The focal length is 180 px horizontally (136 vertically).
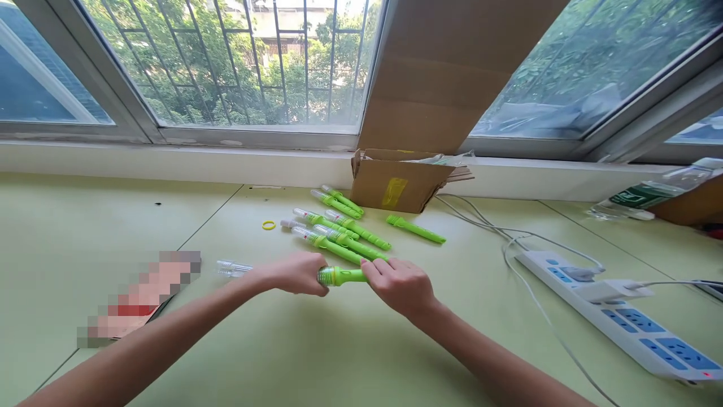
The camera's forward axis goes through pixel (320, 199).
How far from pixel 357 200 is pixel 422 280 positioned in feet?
1.031

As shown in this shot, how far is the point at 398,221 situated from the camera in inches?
17.39

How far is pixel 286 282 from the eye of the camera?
0.712 feet

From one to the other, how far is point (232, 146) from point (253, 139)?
0.091 meters

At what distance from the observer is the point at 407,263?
26.3cm

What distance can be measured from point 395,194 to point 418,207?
85 millimetres

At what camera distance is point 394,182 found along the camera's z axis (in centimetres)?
44.9

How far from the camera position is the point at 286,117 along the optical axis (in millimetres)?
5114

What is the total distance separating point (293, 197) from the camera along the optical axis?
1.811 ft

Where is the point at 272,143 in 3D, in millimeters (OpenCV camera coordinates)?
(-154, -236, 561)

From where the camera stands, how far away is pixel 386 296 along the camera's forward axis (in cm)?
23.5

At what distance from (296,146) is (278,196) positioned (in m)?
0.219

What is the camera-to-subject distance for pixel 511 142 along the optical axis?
56.3 centimetres

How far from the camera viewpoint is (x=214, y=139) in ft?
1.869

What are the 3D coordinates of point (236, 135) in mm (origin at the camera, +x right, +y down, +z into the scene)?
(-264, -265, 550)

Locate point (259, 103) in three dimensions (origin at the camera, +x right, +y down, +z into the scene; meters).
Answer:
(-1.625, -3.342, 4.652)
